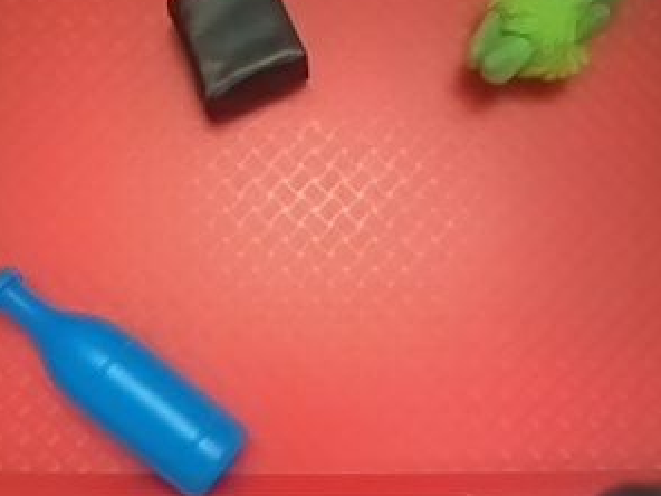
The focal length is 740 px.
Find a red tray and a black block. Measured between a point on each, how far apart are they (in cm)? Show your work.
Red tray: pixel (523, 349), depth ~ 29.2 cm
Black block: pixel (235, 32), depth ~ 28.0 cm
Difference in the image plane ~ 16.6 cm
Depth difference = 29.2 - 28.0 = 1.2 cm
Total distance = sqrt(difference in the image plane**2 + depth difference**2) = sqrt(16.6**2 + 1.2**2) = 16.6 cm
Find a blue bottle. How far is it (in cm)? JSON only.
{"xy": [112, 387], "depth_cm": 26.6}
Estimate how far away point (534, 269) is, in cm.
29.3
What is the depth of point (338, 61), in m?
0.297
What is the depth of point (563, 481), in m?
0.284
